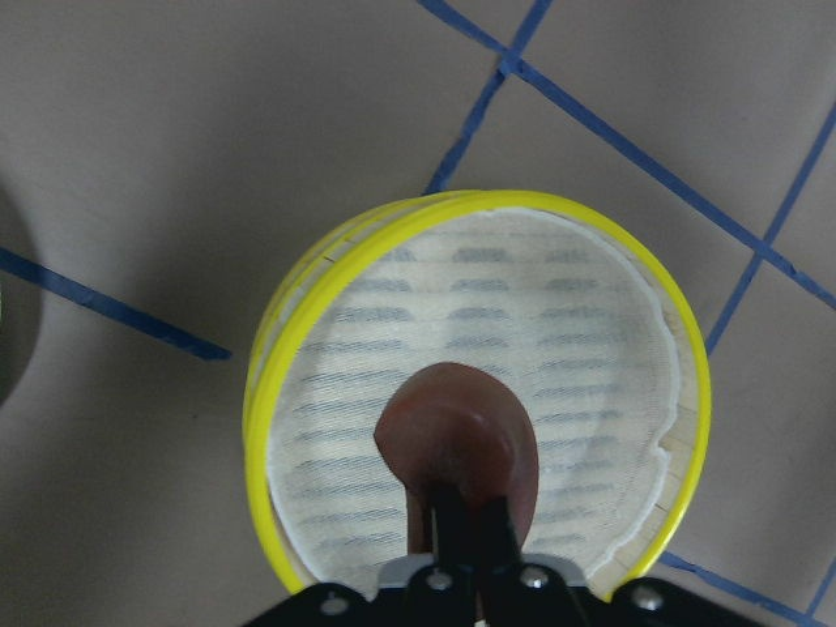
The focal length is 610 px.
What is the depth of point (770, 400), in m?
0.474
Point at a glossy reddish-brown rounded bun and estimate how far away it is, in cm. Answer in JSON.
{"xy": [453, 427], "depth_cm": 16.0}
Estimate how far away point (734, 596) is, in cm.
49.4
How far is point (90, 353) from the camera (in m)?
0.329
